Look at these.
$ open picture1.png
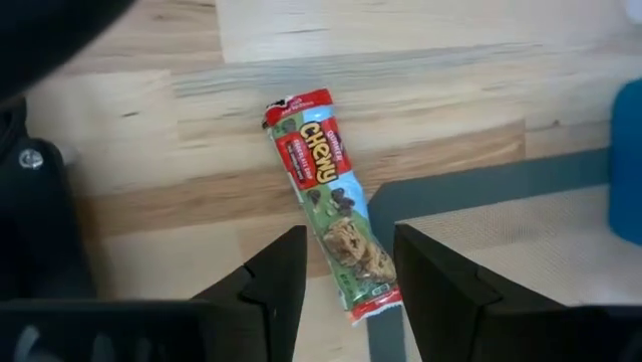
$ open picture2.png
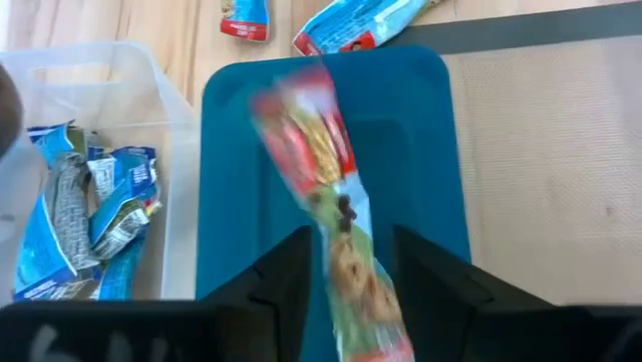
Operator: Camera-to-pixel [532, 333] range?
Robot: 4.3 cm
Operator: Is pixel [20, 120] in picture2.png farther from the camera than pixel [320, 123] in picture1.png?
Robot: Yes
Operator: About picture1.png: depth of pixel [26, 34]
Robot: 15.9 cm
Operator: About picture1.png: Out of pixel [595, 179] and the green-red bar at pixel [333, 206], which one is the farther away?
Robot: Pixel [595, 179]
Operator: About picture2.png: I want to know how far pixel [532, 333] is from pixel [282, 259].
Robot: 5.2 cm
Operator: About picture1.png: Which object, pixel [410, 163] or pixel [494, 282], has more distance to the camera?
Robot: Pixel [410, 163]
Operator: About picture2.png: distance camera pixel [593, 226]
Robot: 19.6 cm
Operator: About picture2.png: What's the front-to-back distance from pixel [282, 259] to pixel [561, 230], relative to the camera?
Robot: 11.9 cm
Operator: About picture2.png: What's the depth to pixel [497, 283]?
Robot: 6.5 cm
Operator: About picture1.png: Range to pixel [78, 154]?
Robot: 17.5 cm
